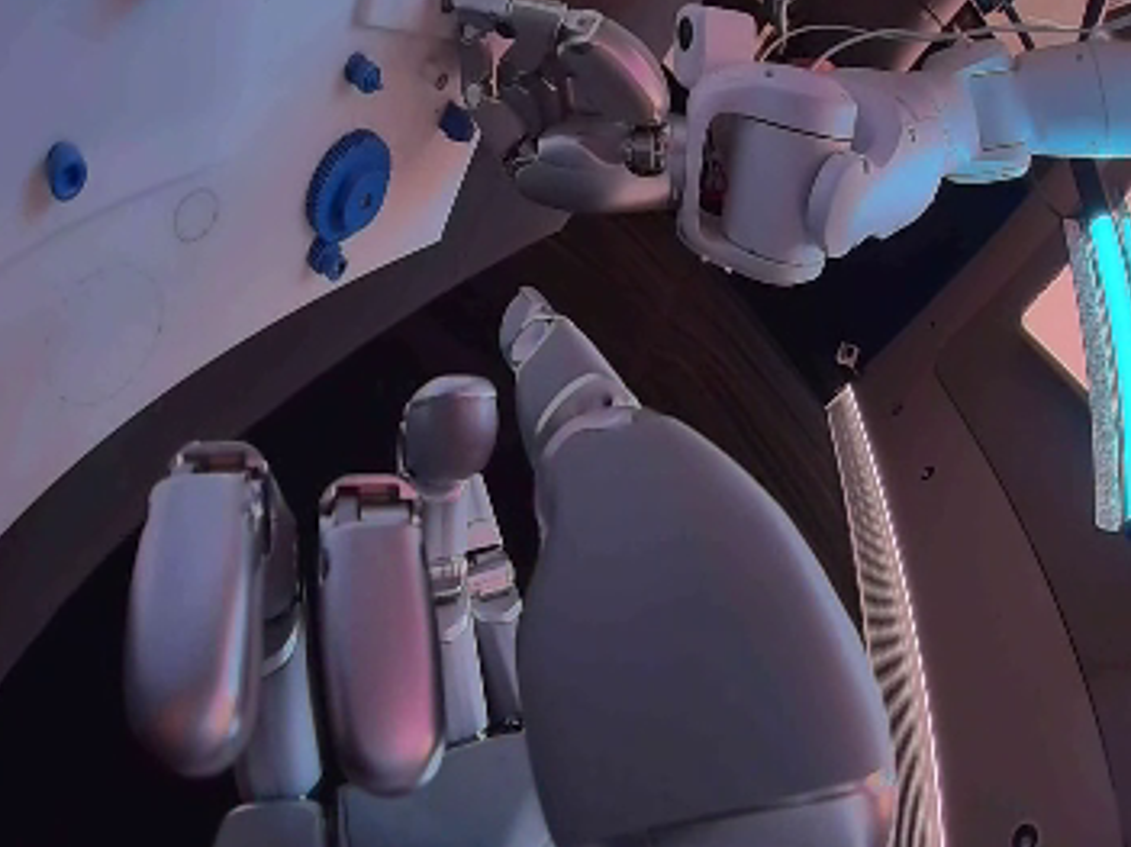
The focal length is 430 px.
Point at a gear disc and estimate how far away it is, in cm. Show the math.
Pixel: (349, 194)
Edge pixels: (306, 259), (379, 137)
Apparent size = √((379 - 306)² + (259 - 137)²) = 142 px
Actual size ≈ 7.7 cm
Depth = focal length × actual size / apparent size = 430 × 7.7 / 142 = 23.3 cm
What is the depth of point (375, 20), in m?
0.15
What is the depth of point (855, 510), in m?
1.96
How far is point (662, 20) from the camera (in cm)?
44.5
